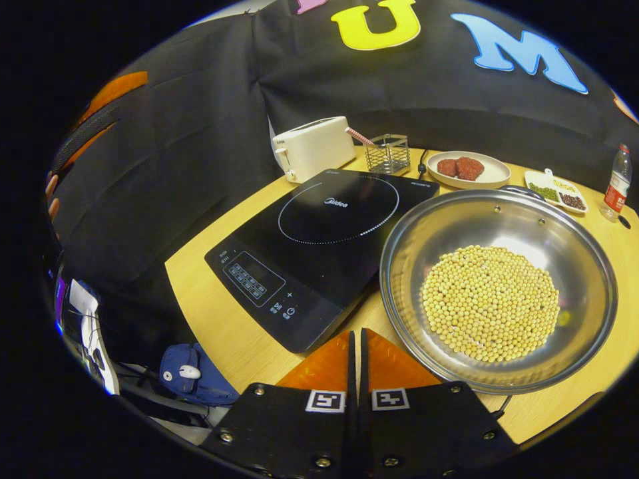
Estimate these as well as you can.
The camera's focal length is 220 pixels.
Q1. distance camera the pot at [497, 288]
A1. 0.175 m

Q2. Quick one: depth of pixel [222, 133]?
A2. 0.894 m

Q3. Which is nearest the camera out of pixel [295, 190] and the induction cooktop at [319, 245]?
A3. the induction cooktop at [319, 245]

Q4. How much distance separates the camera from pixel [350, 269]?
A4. 0.228 m

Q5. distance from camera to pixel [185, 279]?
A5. 0.388 m

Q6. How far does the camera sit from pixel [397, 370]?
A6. 0.079 m

